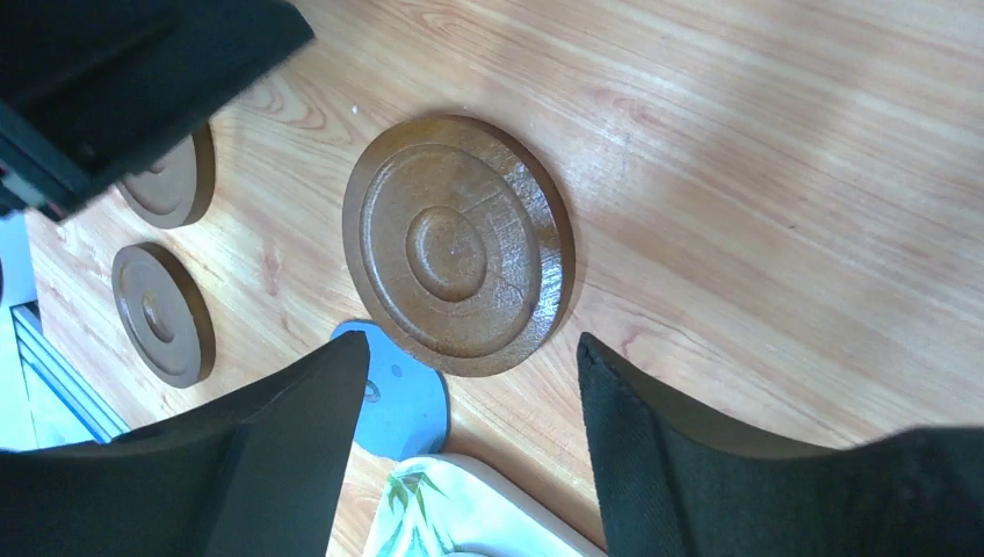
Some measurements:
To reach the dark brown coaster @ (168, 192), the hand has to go left.
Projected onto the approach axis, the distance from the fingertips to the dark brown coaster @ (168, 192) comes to six inches.
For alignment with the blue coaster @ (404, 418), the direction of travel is left.
